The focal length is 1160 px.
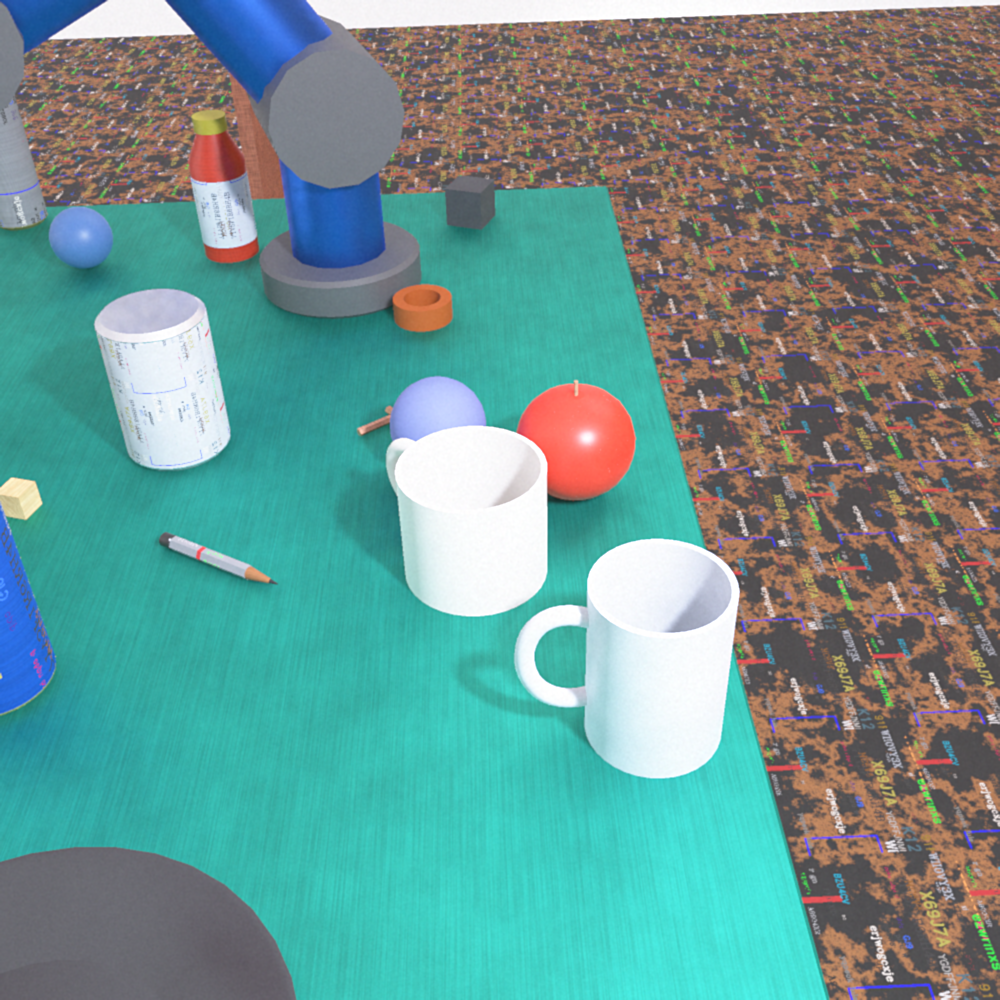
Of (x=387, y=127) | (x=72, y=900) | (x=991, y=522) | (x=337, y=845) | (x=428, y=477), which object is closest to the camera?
(x=72, y=900)

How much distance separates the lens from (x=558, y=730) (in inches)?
24.35

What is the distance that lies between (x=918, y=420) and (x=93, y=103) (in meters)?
3.279

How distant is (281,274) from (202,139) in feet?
0.526

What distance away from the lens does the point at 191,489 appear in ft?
2.644

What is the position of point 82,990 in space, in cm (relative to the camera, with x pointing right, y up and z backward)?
(-18.1, -21.3, -50.1)

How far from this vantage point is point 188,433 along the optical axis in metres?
0.807

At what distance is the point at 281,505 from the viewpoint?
788 mm

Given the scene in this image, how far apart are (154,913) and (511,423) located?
45.1cm

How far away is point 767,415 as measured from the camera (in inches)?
96.00

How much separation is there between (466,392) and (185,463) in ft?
0.683

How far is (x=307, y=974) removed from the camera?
50.9cm

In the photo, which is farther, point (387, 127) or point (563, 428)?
point (387, 127)

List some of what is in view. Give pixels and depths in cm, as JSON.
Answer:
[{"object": "mug", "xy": [642, 673], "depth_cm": 54.9}, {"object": "cube", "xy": [470, 202], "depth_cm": 113.6}]

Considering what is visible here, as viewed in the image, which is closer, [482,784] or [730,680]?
[482,784]

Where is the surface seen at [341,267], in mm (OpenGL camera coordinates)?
(-138, 202, -1004)

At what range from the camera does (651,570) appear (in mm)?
599

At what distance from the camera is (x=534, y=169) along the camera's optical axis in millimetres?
3609
